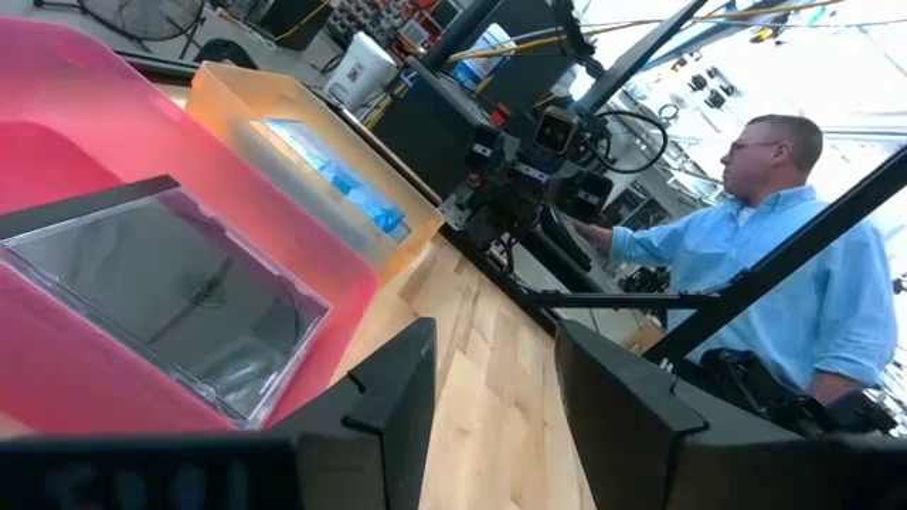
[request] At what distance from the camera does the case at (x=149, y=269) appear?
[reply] About 0.245 m.
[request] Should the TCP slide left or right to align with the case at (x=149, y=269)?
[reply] Left.
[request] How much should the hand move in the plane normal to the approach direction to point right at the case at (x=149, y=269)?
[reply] Left 0.177 m / down 0.034 m.
